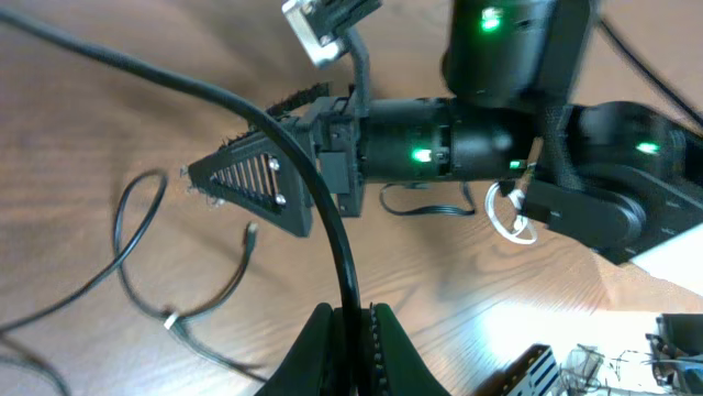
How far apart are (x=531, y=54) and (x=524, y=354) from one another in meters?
0.608

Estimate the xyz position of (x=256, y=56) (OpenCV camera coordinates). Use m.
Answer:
(-0.122, -0.177, 0.444)

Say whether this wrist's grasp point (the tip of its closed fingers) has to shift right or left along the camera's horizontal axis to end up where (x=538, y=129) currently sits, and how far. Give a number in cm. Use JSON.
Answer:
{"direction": "right", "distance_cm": 10.3}

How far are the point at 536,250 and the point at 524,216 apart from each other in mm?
591

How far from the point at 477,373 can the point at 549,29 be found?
52.5 centimetres

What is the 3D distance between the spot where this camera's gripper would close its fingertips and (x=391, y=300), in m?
0.404

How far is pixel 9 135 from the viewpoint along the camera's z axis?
290mm

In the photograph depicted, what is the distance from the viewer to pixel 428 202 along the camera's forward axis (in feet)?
1.867

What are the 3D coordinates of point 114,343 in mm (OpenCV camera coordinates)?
(-203, 123, 299)

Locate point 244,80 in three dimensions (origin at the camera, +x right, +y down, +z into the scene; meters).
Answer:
(-0.132, -0.141, 0.427)

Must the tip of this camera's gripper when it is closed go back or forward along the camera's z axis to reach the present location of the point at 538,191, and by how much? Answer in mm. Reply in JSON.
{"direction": "forward", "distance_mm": 103}

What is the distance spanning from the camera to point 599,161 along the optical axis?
0.182 meters

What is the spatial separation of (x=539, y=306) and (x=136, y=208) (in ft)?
2.288

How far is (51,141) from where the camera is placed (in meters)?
0.305

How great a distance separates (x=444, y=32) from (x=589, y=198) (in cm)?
63.0

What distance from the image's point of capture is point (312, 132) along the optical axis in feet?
0.642

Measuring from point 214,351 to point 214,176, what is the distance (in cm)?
21.2

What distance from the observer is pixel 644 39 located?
72.1 centimetres

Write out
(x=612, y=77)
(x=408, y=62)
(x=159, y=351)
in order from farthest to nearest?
(x=612, y=77), (x=408, y=62), (x=159, y=351)

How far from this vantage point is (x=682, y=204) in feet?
0.567

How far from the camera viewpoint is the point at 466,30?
0.180 m

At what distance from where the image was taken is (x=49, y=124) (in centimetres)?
30.7

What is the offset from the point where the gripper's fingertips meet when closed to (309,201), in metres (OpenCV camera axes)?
(-0.025, -0.032, 0.110)

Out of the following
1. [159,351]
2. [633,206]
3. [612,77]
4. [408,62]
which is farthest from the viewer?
[612,77]

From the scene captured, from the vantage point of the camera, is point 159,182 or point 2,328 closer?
point 2,328

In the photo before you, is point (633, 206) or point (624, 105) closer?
point (633, 206)

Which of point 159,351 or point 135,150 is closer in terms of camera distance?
point 159,351
